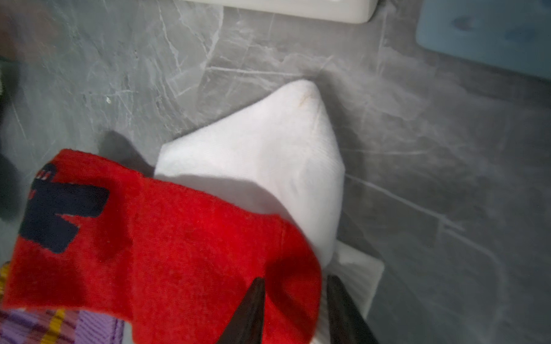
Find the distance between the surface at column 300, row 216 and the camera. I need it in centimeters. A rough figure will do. Estimated at 9 cm.
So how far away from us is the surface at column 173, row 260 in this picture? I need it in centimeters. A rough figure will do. 11 cm or so.
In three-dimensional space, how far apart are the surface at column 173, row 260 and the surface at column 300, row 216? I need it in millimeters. That's roughly 71 mm.
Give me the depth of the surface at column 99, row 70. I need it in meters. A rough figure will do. I'd say 0.17 m.
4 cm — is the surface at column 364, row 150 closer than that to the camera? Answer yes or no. no
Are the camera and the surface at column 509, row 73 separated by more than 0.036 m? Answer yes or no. yes
